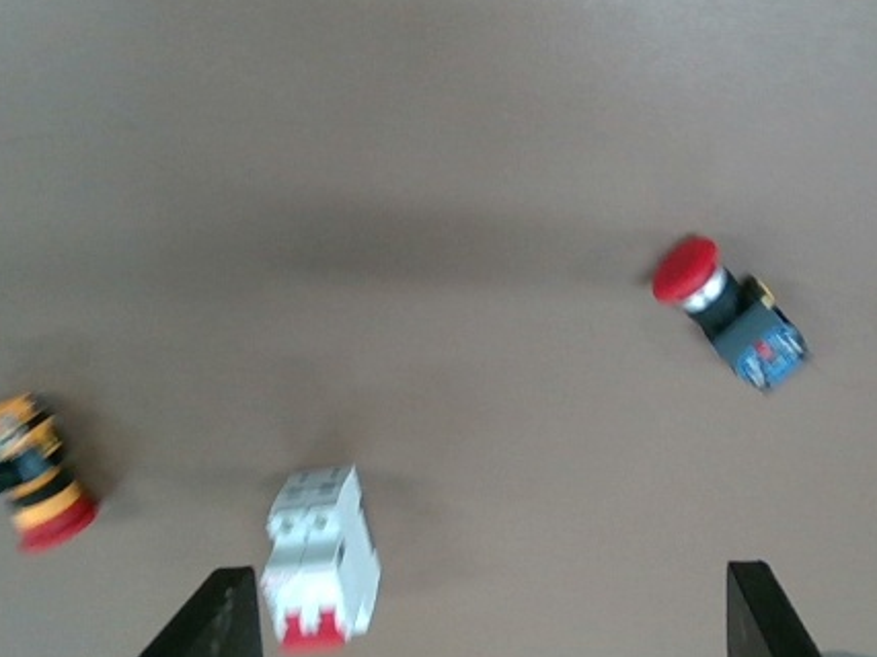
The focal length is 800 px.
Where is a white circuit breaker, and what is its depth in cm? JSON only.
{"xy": [319, 557], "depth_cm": 38.6}
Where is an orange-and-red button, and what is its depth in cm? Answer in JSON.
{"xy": [23, 471], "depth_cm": 39.9}
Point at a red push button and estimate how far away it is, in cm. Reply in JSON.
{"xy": [730, 315], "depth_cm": 37.8}
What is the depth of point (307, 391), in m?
0.418
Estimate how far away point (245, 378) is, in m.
0.414
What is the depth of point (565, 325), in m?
0.407
